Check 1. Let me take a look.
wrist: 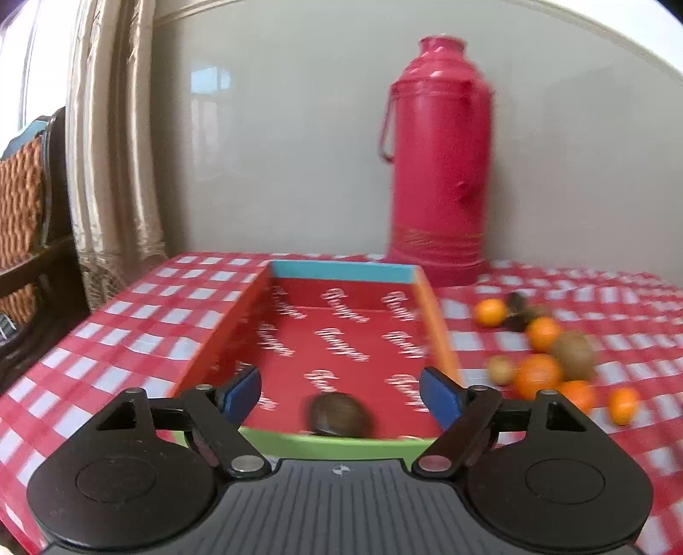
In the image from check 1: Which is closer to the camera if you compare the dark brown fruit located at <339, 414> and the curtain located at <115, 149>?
dark brown fruit
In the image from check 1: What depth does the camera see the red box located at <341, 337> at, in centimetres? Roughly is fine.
32
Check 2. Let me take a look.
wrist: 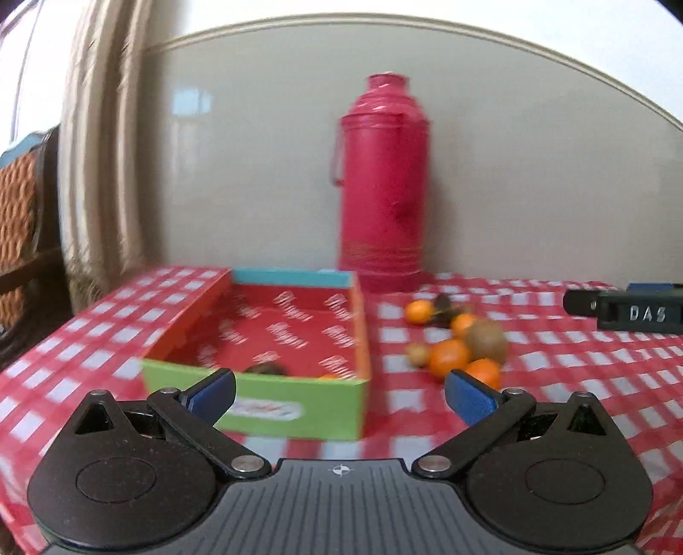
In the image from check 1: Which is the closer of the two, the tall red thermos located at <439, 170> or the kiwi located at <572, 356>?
kiwi
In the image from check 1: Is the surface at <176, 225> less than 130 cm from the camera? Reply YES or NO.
YES
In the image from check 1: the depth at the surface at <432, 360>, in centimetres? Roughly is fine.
25
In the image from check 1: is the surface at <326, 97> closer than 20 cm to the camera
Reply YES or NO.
NO
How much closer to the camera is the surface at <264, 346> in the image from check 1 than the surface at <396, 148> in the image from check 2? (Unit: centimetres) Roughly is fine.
12
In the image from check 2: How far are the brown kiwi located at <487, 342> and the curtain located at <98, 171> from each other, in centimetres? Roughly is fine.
75
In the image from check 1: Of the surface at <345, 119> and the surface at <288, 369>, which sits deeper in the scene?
surface at <345, 119>
